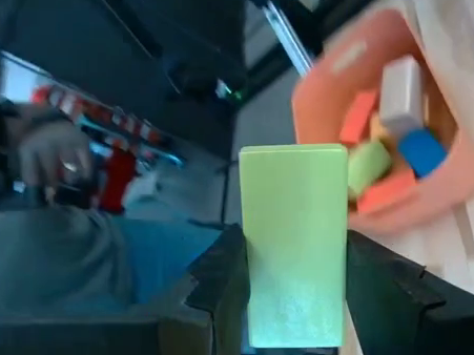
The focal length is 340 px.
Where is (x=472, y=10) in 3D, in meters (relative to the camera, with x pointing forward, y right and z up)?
(0.331, 0.243, 0.174)

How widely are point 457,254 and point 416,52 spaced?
0.669ft

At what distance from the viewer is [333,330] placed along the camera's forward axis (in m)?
0.098

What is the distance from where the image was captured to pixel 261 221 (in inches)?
3.74

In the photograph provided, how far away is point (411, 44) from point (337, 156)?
1.026ft

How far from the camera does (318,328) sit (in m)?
0.099

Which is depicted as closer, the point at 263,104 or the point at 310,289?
the point at 310,289

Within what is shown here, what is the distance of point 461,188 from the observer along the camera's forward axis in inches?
9.91

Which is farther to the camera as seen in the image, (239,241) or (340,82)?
(340,82)

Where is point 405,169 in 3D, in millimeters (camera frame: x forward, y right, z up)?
(320, 166, 8)

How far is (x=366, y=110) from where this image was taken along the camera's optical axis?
359mm

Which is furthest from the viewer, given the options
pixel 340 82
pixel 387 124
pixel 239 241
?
pixel 340 82

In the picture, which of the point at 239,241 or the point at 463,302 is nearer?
the point at 463,302

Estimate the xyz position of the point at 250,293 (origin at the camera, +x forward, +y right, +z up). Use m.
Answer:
(0.098, 0.004, -0.034)

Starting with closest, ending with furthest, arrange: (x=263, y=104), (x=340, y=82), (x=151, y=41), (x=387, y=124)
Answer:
(x=387, y=124)
(x=340, y=82)
(x=151, y=41)
(x=263, y=104)

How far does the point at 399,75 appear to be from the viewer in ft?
0.981

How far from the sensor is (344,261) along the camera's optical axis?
92mm

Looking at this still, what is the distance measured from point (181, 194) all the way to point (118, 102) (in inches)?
47.72

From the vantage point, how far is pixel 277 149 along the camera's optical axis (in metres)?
0.092

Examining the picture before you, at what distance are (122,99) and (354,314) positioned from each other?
208.2 centimetres

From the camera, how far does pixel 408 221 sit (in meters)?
0.281

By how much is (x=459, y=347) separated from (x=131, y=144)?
3.234 meters
